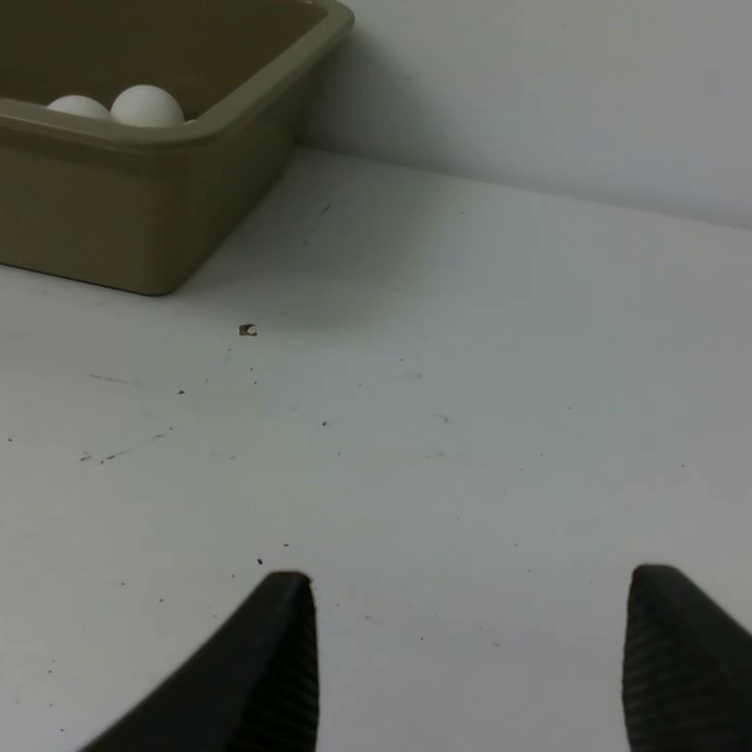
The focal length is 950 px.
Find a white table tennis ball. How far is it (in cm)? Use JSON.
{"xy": [146, 108], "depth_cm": 52.0}
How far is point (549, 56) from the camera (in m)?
0.545
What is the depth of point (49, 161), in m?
0.388
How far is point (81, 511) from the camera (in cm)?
32.9
